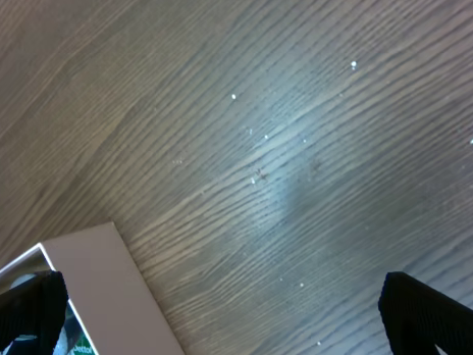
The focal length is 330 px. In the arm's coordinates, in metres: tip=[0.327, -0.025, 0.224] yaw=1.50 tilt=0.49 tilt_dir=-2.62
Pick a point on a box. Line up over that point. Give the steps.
Box: pixel (99, 284)
Going straight down, the gripper lands at: (289, 200)
Gap right in the image ≈ -0.170 m
Gap up in the image ≈ -0.079 m
Image right, in the arm's axes = (cos(yaw), sin(yaw)) = (cos(1.50), sin(1.50)) = (0.071, 0.997)
Image up, in the arm's axes = (-sin(yaw), cos(yaw)) = (-0.997, 0.071)
Move = gap right * image right + gap up * image up = -0.170 * (0.071, 0.997) + (-0.079) * (-0.997, 0.071) = (0.067, -0.175) m
Goal = tip + move = (0.327, -0.025) + (0.067, -0.175) = (0.394, -0.200) m
Distance to move = sqrt(0.067^2 + (-0.175)^2) = 0.187 m
Lined up before the move (within 0.02 m)? 0.187 >= 0.02, so no
